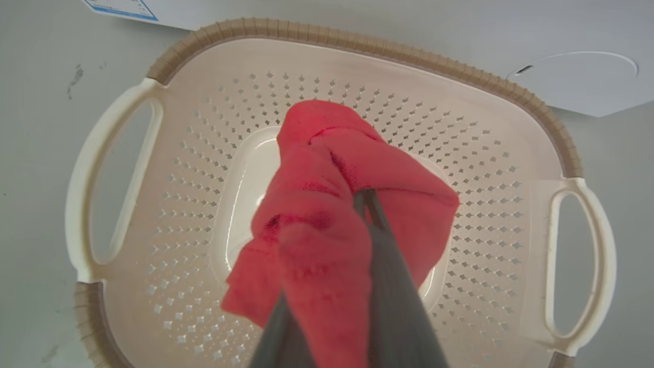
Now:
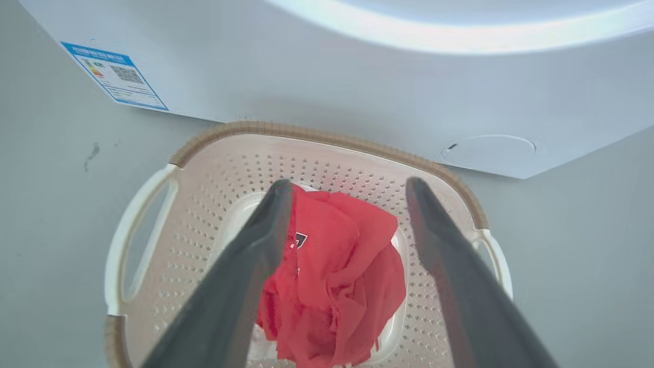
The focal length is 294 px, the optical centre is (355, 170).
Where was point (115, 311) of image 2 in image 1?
[86, 276]
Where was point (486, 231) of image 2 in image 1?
[580, 181]
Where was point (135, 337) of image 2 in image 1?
[119, 306]
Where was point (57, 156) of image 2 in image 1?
[36, 82]
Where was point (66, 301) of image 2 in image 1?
[62, 247]
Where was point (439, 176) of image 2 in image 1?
[519, 105]
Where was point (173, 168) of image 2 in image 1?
[152, 84]
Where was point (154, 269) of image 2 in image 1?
[142, 219]
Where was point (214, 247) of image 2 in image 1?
[225, 189]
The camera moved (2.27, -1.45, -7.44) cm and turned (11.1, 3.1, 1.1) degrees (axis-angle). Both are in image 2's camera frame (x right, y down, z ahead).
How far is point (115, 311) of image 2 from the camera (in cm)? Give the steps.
Match in image 1: (86, 276)
Lens distortion: too large to triangulate
Depth by eye ≈ 20.3 cm
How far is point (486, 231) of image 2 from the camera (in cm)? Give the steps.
Match in image 1: (580, 181)
Lens distortion: small
With the camera's turn undone = (580, 181) rotated by (-11.1, -3.1, -1.1) degrees = (562, 233)
Parallax in x = 562 - 486 = 76 px
Pixels from centre = 562 - 355 = 207 px
Depth = (focal length * move right - pixels from centre * move ahead) / parallax = (294 * 2.27 - 207 * (-7.44)) / 76 = (667.38 - (-1540.08)) / 76 = 2207.46 / 76 = 29.0 cm
